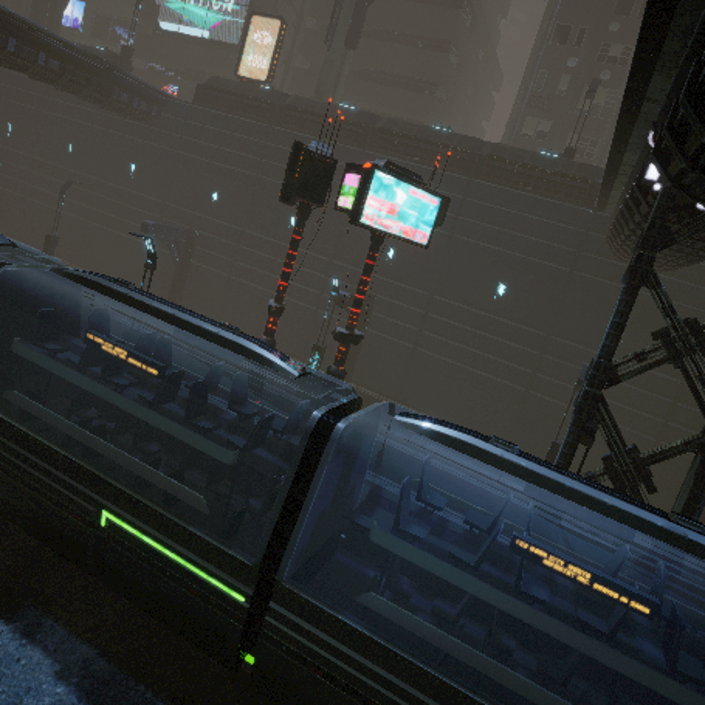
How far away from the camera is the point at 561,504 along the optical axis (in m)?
8.55

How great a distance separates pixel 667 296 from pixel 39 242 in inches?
1546

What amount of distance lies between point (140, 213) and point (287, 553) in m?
29.4

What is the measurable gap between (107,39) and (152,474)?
193 ft

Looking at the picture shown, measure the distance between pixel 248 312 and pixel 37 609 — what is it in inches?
807

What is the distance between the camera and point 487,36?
128 feet

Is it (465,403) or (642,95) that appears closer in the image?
(642,95)

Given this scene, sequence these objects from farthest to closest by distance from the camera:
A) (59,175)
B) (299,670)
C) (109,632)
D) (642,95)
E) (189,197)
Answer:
(59,175), (189,197), (109,632), (642,95), (299,670)

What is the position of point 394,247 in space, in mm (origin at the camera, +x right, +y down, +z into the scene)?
(2263, -5556, 25516)

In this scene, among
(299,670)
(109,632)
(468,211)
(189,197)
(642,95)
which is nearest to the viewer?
(299,670)

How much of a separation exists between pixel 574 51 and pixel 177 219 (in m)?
27.0

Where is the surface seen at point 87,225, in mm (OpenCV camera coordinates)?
(-17229, -8474, 33969)

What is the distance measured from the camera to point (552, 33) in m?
29.8

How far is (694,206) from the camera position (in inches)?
389

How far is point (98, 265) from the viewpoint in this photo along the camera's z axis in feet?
112

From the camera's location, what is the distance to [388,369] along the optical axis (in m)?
26.3

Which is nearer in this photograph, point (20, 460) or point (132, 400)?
point (132, 400)

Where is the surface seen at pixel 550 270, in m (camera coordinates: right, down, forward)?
(9.32, -3.87, 22.21)

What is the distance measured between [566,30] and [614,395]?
24062 mm

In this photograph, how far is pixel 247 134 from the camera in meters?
28.4

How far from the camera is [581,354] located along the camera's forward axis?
22.0 m

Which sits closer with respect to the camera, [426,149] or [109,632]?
[109,632]

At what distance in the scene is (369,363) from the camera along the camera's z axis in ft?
87.7
